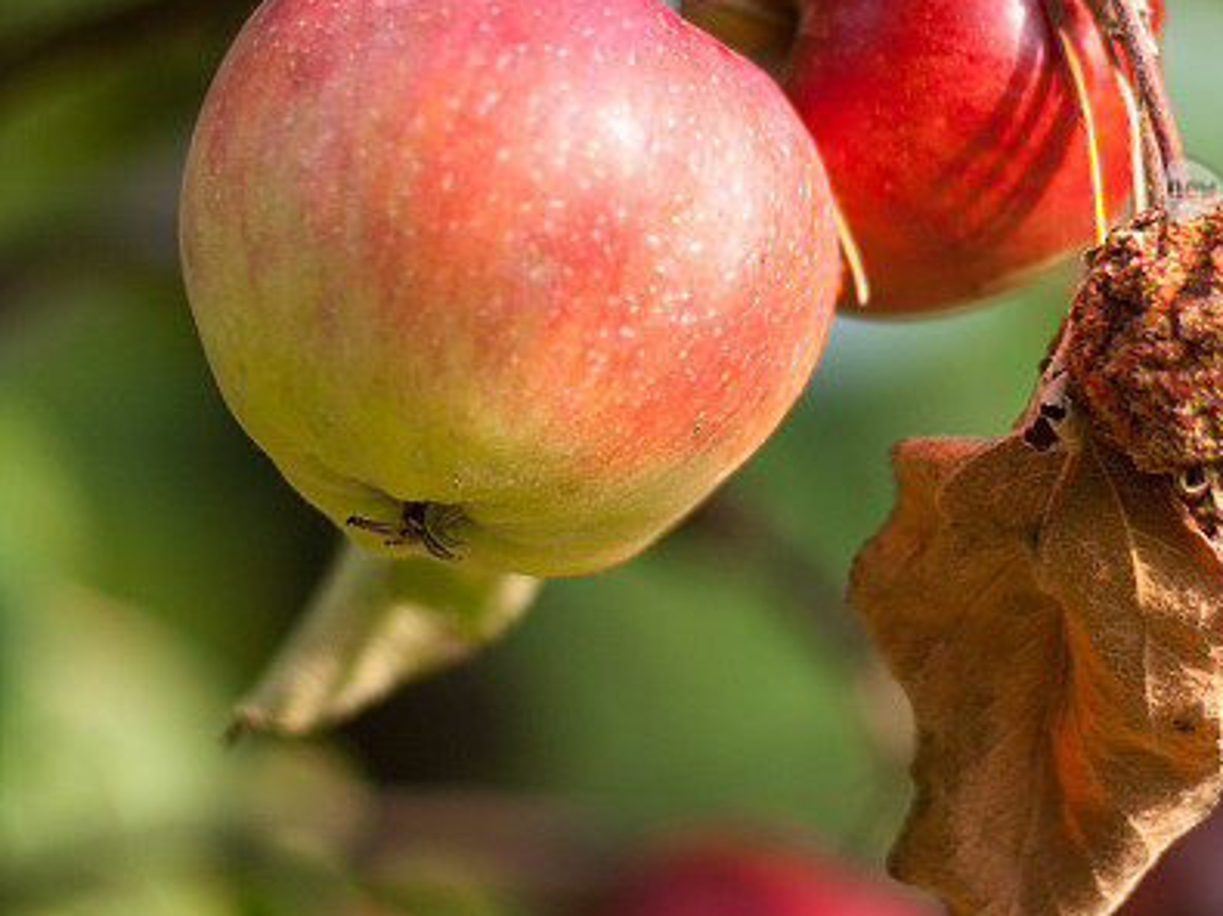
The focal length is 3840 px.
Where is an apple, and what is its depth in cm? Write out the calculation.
Position in the image: (500, 252)
Edge pixels: (239, 35), (747, 450)
Apparent span = √((747 − 239)² + (450 − 35)²) = 656 px
True span ≈ 6.4 cm
Distance from the camera = focal length × true span / apparent span = 3840 × 6.4 / 656 = 37.5 cm
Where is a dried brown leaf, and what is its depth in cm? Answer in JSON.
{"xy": [1048, 679], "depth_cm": 39.1}
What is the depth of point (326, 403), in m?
0.373
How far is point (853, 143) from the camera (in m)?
0.407
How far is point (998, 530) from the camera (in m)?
0.382
